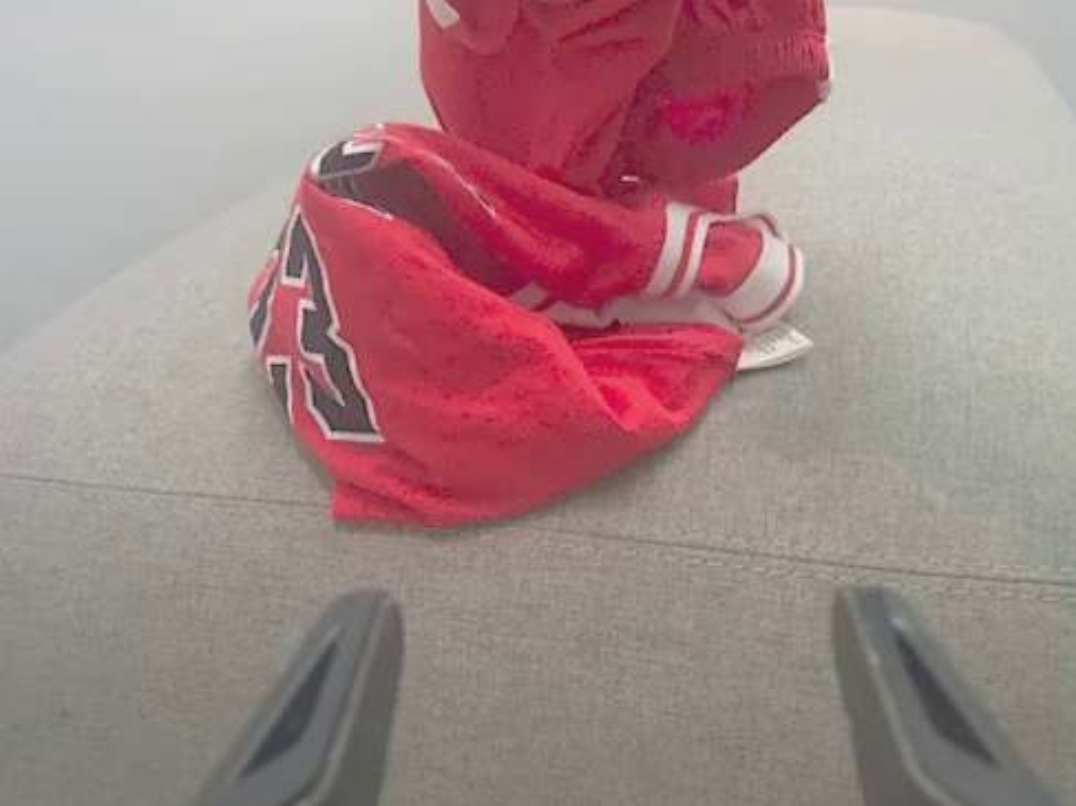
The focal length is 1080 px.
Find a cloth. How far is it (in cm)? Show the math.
Location: (504, 321)
Endpoints: (482, 521), (545, 182)
Apparent size = sqrt((545 - 482)**2 + (521 - 182)**2) = 345 px
Actual size ~ 11.4 cm
Depth = focal length * actual size / apparent size = 1080 * 11.4 / 345 = 35.7 cm
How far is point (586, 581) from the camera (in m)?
0.354
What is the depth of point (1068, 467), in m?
0.357
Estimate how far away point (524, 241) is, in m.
0.354
